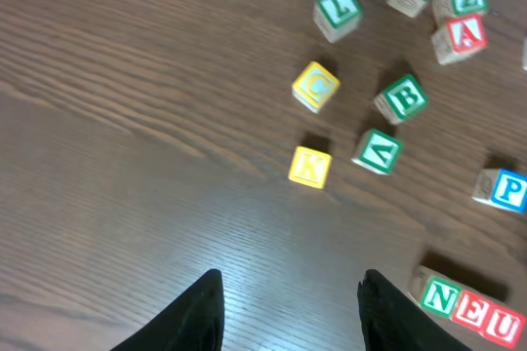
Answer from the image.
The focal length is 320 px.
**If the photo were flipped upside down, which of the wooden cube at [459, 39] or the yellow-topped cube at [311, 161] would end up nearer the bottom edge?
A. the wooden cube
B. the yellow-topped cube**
A. the wooden cube

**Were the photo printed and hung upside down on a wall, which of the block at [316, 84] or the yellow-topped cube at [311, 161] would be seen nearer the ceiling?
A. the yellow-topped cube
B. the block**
A. the yellow-topped cube

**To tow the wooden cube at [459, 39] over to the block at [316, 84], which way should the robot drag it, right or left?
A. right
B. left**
B. left

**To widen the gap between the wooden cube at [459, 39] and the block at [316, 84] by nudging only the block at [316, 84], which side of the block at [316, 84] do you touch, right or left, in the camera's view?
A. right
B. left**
A. right

